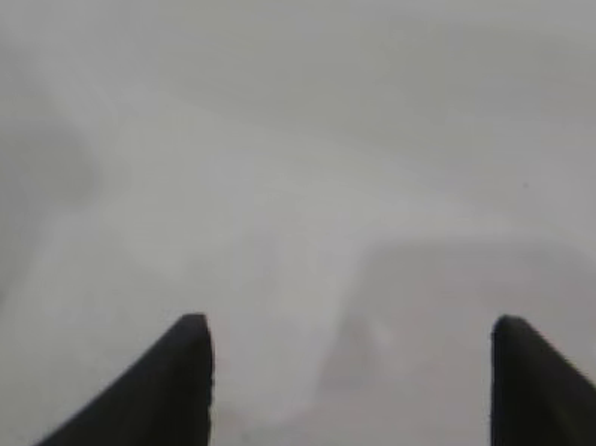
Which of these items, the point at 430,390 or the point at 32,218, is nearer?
the point at 430,390

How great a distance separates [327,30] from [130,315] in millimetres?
124

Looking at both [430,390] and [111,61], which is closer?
[430,390]

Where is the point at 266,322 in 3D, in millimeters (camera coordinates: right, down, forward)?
(-10, 34, 265)

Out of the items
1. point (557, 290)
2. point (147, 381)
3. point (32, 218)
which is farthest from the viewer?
point (32, 218)

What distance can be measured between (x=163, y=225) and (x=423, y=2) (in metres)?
0.124

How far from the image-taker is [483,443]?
24.1cm

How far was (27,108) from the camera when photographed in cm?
30.4

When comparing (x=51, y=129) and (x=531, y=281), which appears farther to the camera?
(x=51, y=129)

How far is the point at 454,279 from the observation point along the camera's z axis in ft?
0.822

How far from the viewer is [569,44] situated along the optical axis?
25.3 cm

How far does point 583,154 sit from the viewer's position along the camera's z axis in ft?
0.808

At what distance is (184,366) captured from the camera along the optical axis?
10.4 cm

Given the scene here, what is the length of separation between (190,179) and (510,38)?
12.5cm

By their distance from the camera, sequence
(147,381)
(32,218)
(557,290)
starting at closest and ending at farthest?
(147,381) → (557,290) → (32,218)

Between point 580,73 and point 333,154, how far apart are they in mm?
88

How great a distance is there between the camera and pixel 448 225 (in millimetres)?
254

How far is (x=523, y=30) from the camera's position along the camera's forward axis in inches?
10.17

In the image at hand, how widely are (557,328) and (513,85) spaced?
83 mm

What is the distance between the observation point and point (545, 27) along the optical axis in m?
0.256

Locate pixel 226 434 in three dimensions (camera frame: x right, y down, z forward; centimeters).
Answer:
(-2.3, 7.0, 26.2)

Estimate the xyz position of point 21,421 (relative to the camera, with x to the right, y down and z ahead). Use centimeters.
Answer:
(-9.6, 6.9, 28.3)

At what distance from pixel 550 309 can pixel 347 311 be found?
66 mm
